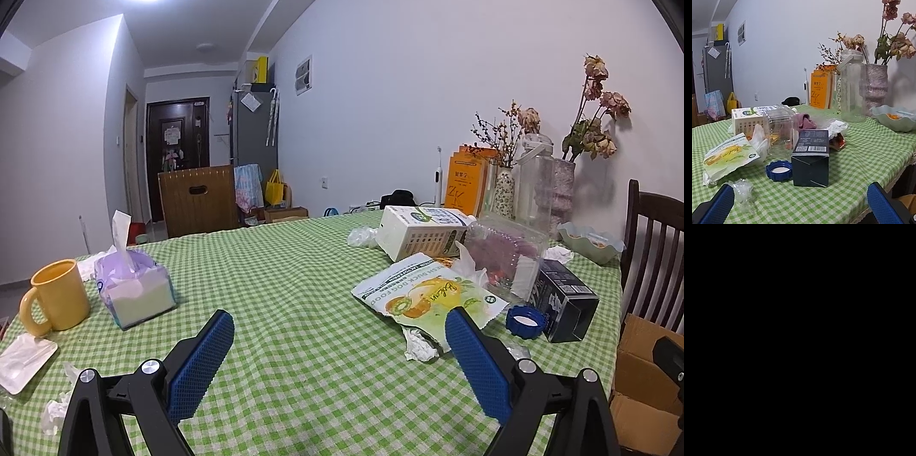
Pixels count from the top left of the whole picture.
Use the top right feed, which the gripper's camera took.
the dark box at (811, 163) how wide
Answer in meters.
0.059 meters

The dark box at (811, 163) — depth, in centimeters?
25.7 centimeters

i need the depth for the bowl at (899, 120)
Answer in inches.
17.4 inches

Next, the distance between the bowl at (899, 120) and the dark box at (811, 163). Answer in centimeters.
35.3 centimeters

